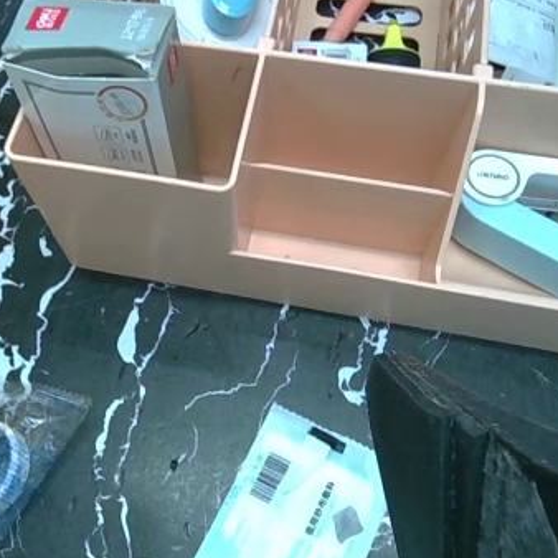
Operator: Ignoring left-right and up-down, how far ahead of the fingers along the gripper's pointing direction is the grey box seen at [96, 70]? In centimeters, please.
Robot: 11.0 centimeters
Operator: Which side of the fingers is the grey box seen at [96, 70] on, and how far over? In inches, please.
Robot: 1.1 inches left
